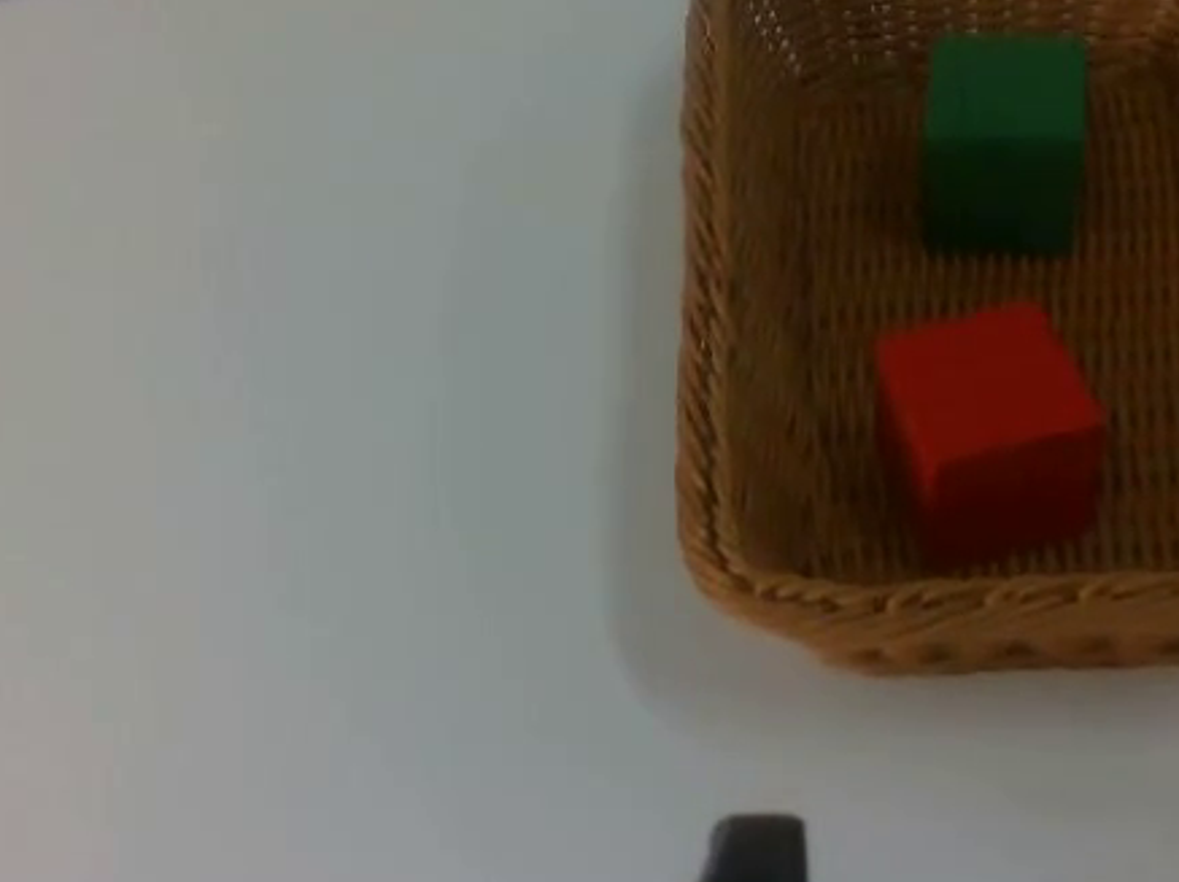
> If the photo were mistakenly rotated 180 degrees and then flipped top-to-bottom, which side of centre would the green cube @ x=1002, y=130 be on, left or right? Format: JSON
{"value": "left"}
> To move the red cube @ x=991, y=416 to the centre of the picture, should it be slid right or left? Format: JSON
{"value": "left"}
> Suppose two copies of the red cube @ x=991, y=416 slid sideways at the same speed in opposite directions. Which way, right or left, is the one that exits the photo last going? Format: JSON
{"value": "left"}
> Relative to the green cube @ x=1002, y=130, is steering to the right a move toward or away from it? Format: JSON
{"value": "toward"}
